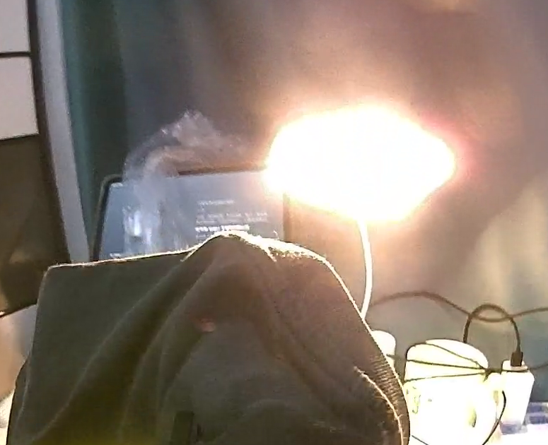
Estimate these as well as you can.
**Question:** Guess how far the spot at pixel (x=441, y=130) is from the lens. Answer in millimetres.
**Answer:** 441 mm

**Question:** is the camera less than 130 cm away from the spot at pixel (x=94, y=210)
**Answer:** yes

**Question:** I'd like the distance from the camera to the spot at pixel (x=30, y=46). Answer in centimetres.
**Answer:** 58.2 cm

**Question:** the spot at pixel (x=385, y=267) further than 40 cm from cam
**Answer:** yes

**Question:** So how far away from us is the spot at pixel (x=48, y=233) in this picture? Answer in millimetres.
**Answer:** 618 mm

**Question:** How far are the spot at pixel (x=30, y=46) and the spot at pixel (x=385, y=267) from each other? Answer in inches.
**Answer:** 24.5 in

